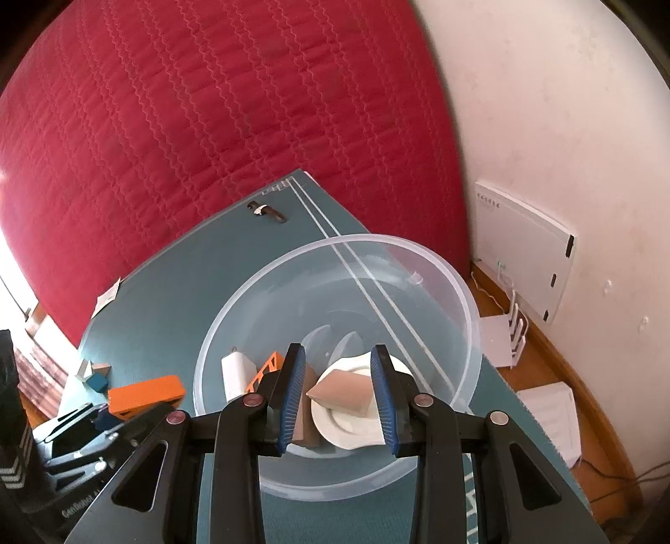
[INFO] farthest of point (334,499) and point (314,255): point (314,255)
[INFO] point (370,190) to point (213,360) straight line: 63.4 cm
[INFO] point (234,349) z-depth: 22.4 cm
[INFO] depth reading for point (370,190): 70.2 cm
